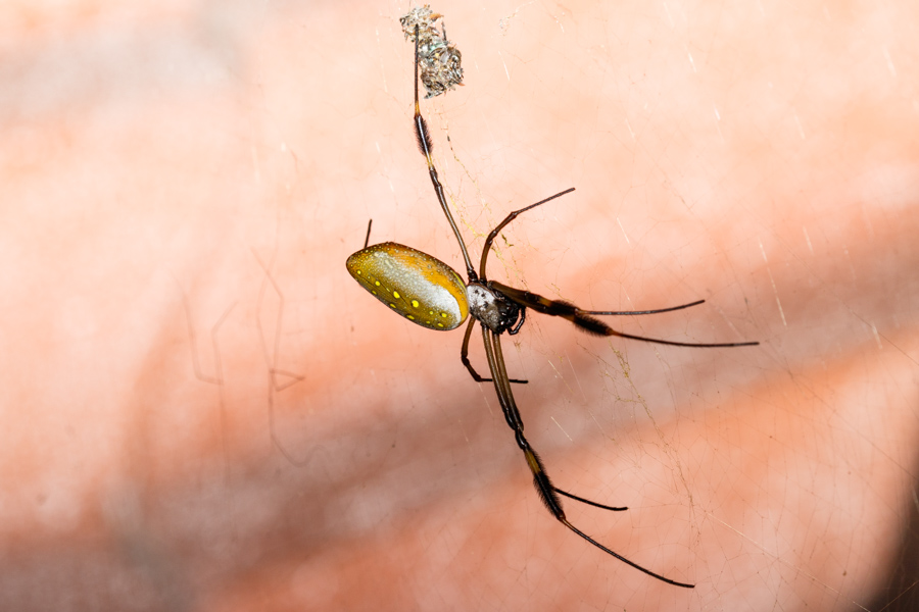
(1) 6 inches — is the spot at <580, 137> closer than that to the camera?
Solution: yes
(2) I want to know how far the golden orb spider at <493, 313> is from the camera. In inches, please.
Solution: 4.0 inches
(3) Guess how far the spot at <377, 260> is from the lens. In inches, please.
Solution: 3.7 inches
(4) Depth estimate for the spot at <540, 43>, please. In inches, please.
Solution: 4.1 inches
(5) Where along the depth axis is the spot at <612, 463>, counting from the camera, in inches?
Solution: 4.2 inches
